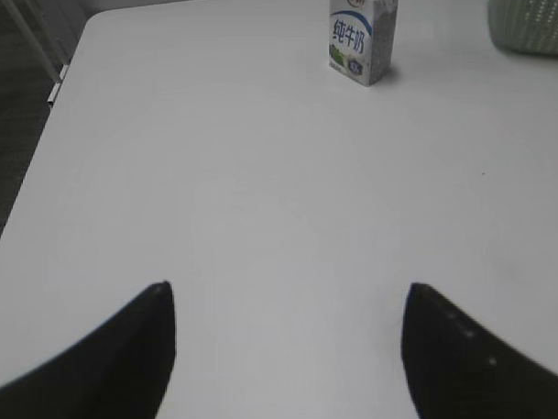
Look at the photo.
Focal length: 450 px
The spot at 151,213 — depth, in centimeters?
Roughly 42.1 centimeters.
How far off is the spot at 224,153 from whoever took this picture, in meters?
The spot at 224,153 sits about 0.456 meters away.
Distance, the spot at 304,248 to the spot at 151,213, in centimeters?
It's about 14.8 centimeters.
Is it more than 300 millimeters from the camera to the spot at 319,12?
yes
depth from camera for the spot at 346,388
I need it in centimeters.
It's about 31.6 centimeters away.
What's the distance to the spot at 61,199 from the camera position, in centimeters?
Approximately 44.1 centimeters.
